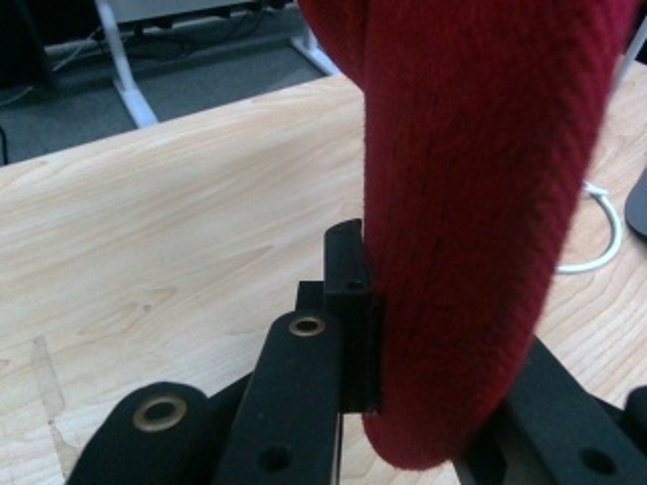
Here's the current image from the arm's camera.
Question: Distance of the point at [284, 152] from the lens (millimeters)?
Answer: About 399 mm

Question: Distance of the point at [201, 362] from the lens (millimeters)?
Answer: About 258 mm

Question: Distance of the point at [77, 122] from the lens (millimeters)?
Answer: About 1467 mm

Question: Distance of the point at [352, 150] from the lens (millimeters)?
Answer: About 406 mm

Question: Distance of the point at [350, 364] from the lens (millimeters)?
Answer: About 81 mm

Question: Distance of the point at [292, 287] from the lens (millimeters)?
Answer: About 296 mm

